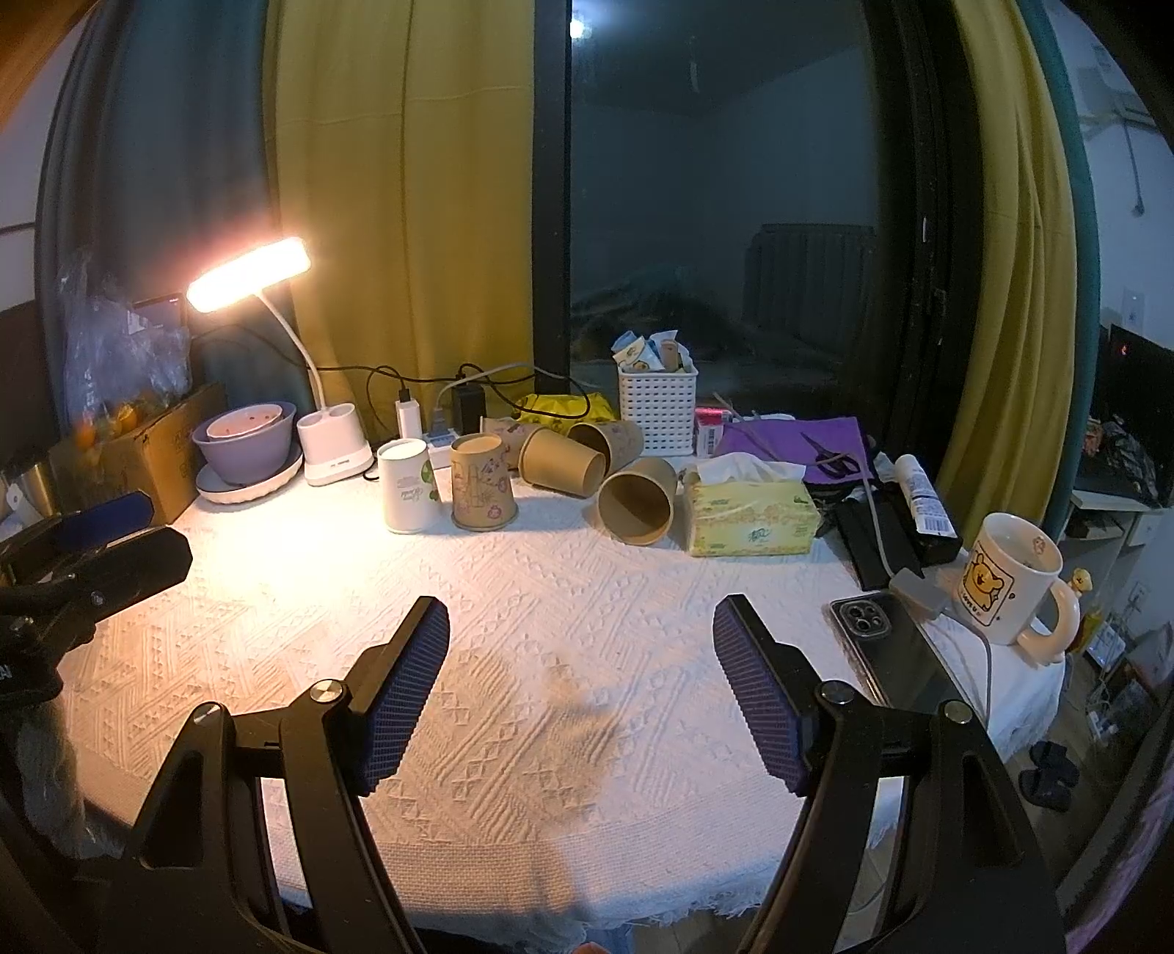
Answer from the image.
Identify the one closer to the camera: the purple bowl or the tissue box.
Answer:
the tissue box
The white cup: how long? In millimetres, please.
Answer:
101 mm
What's the camera depth reading for the white cup? In millimetres, please.
Answer:
430 mm
Depth reading at the lit desk lamp? In millimetres, please.
Answer:
343 mm
Estimate the distance between the camera and the white-clothed table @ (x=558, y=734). In millimetres, please.
Answer:
247 mm
